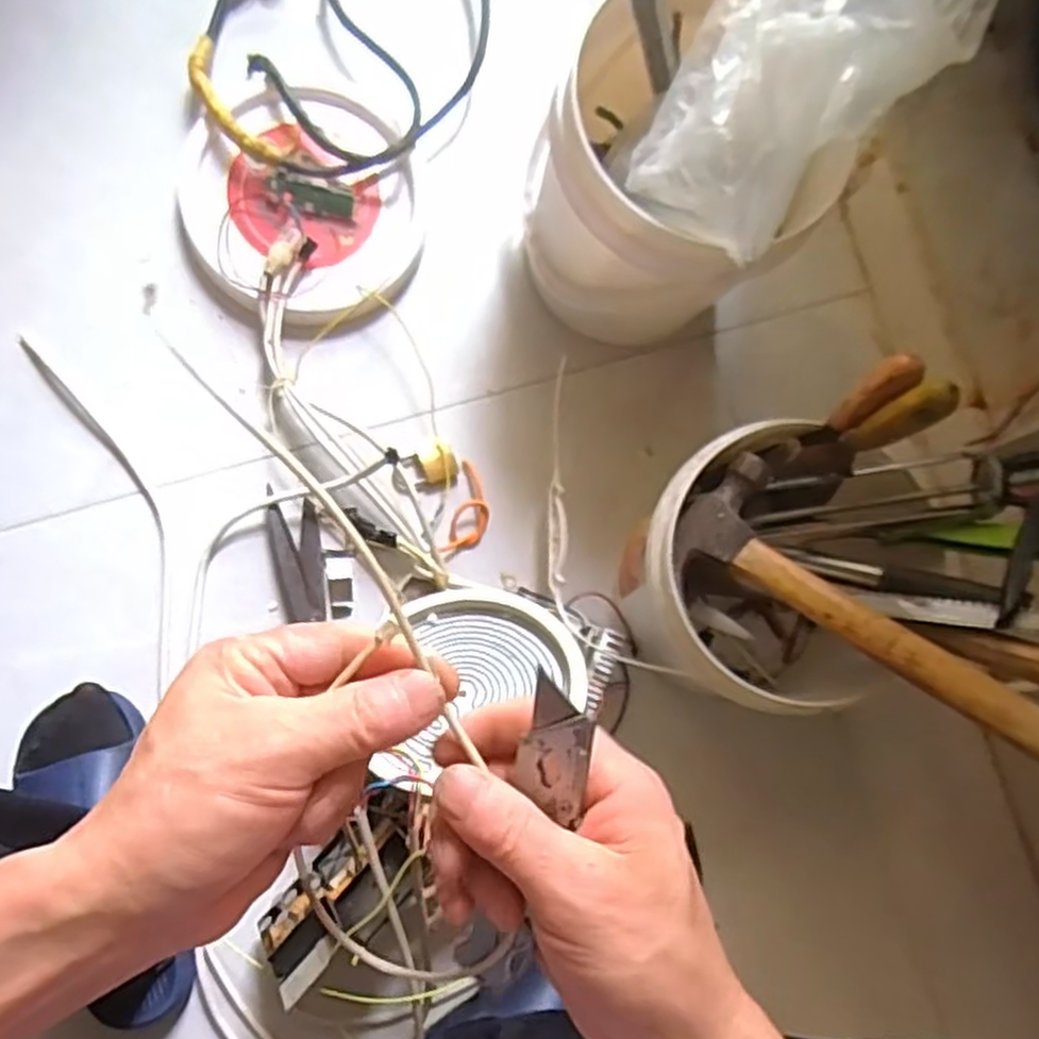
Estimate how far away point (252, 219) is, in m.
0.751
